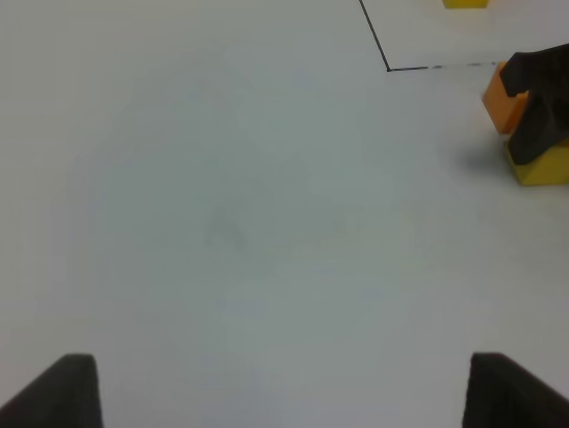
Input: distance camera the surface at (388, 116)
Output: around 51.3 centimeters
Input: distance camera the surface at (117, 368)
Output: around 37.1 centimeters
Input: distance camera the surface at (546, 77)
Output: around 41.5 centimeters
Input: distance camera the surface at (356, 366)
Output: around 38.2 centimeters
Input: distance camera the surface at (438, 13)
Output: around 59.9 centimeters
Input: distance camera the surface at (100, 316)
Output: around 39.0 centimeters
